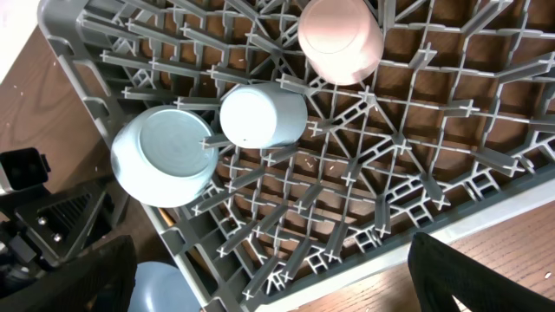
Q: What's the 3D distance the spot at (91, 83) to the spot at (439, 256) (centimetres)? Leave out the unit.
A: 45.3
Q: camera distance: the spot at (185, 204) less than the spot at (441, 269)?
A: No.
Q: Let me know the depth of the spot at (68, 114). Measure in centimetres. Leave out the unit.
A: 49.3
Q: how far away is the spot at (91, 83) from the camera in this shot
Measure in centimetres. Leave out the unit.
A: 39.1
Q: Which one is more distant from the lens: the spot at (439, 256) or the spot at (349, 221)?
A: spot at (349, 221)
Q: Tell me how far into the scene the spot at (18, 286) sits, measured from the camera. Measure in centimetres. Leave out the unit.
A: 29.2
